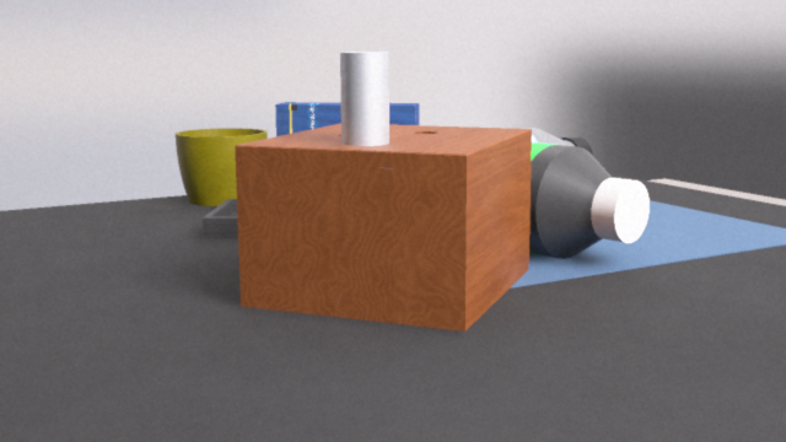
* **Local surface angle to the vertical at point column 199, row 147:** 2 deg
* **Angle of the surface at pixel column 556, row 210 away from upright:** 0 deg
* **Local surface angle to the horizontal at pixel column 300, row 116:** 90 deg
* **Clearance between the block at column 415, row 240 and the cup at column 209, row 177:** 16.0 cm
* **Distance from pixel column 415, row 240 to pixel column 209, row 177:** 29.6 cm
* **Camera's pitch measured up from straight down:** 79 deg
